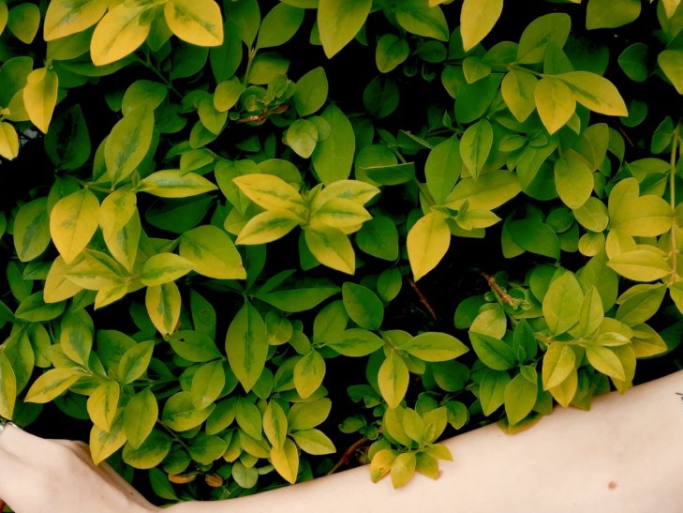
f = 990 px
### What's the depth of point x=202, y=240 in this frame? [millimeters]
Somewhere near 471 mm.

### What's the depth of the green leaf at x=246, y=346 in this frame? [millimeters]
Somewhere near 496 mm.

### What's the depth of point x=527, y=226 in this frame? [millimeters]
Somewhere near 497 mm.

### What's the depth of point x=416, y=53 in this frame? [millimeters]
Somewhere near 479 mm.

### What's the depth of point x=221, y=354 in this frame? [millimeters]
Somewhere near 515 mm.

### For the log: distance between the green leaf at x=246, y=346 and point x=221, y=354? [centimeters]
2.5 cm

